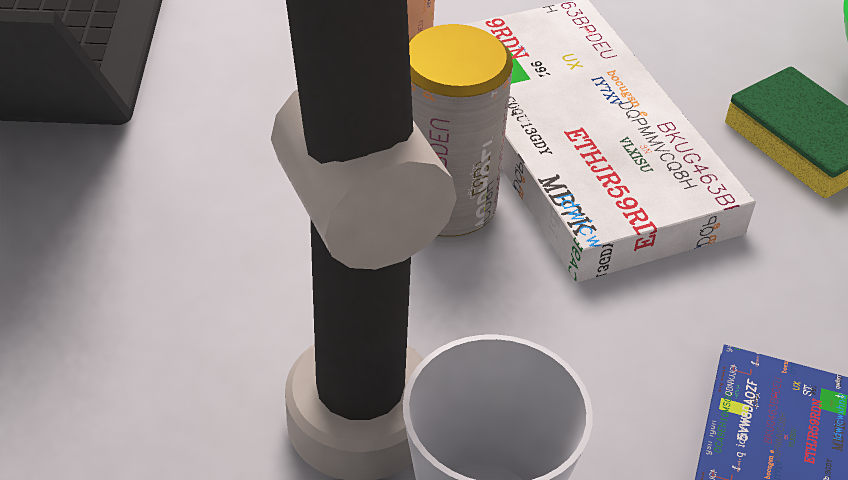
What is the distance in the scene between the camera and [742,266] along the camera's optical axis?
79.1 cm

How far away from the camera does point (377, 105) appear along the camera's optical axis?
0.504m

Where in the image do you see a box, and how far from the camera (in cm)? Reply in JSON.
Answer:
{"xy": [606, 147], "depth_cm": 81.8}

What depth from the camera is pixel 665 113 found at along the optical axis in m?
0.844

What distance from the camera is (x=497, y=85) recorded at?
2.356 ft

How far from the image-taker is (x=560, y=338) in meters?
0.744

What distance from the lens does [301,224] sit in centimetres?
80.1

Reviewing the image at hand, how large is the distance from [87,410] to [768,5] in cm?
60.8

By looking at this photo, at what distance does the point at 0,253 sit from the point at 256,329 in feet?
0.560

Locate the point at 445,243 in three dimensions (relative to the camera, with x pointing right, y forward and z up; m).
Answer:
(0.014, 0.794, -0.002)

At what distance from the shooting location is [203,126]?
2.828 ft

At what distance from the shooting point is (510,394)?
0.642m

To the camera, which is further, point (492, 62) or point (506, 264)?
point (506, 264)

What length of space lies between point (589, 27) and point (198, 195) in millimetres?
307

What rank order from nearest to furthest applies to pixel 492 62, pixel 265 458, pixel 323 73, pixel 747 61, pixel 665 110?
pixel 323 73 → pixel 265 458 → pixel 492 62 → pixel 665 110 → pixel 747 61

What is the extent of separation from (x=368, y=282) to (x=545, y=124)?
29.1 cm

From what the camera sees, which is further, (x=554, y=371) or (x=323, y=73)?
(x=554, y=371)

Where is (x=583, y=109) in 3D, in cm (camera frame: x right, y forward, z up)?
(10.7, 84.4, 8.7)

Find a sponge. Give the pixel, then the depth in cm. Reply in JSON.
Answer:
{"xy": [796, 128], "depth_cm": 84.6}
